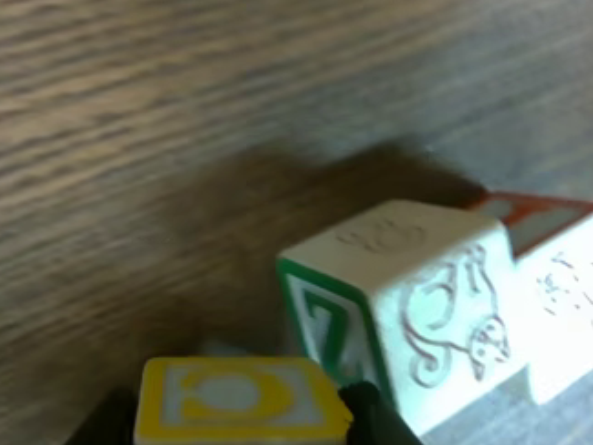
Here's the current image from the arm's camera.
How far must the fingertips go to be at the green-faced cube seen at (398,281)?
approx. 3 cm

Straight-line distance, gripper fingertips to the yellow-faced cube seen at (239,436)?
approx. 2 cm

